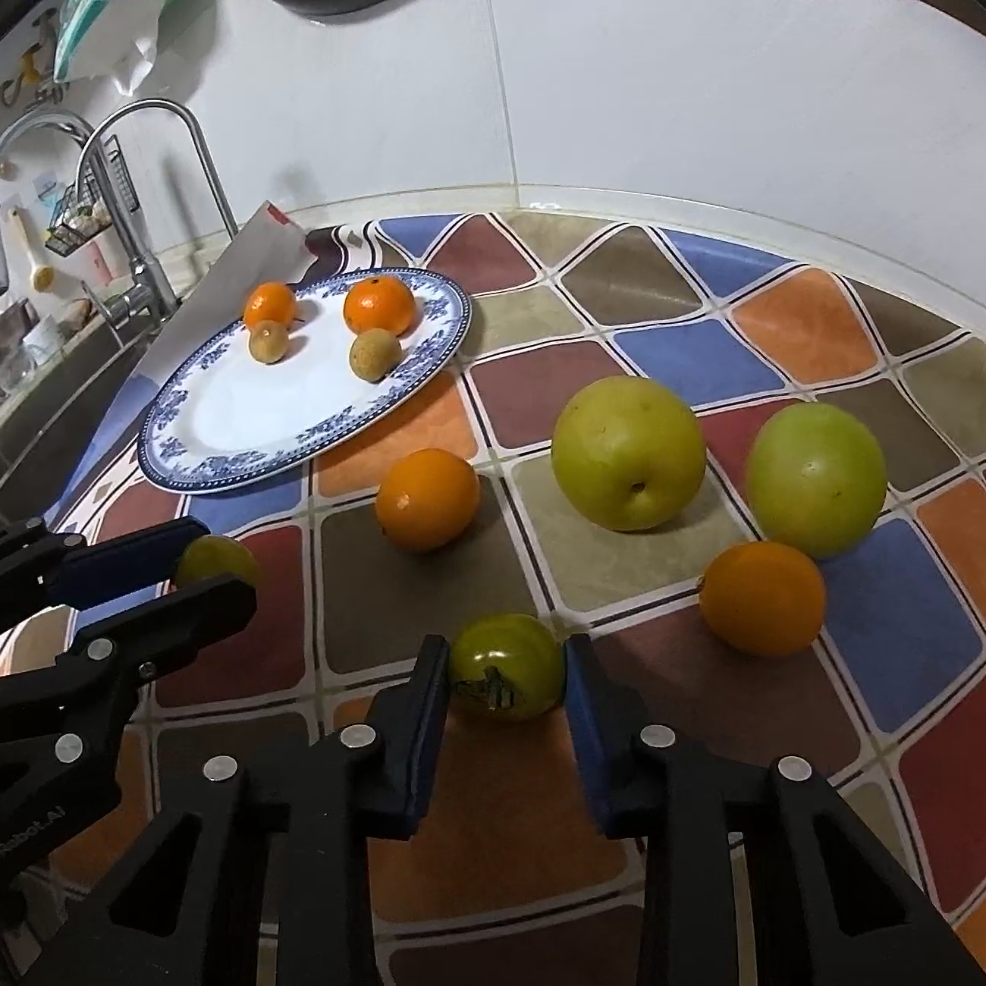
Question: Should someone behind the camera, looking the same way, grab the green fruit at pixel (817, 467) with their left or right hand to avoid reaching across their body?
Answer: Right

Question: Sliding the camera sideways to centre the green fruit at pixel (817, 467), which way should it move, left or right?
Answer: Right

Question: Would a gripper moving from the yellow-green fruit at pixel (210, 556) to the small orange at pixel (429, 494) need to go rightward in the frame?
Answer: Yes

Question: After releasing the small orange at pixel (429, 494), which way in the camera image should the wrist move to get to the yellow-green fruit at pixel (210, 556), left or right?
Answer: Left

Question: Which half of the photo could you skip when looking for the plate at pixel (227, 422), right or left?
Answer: Right

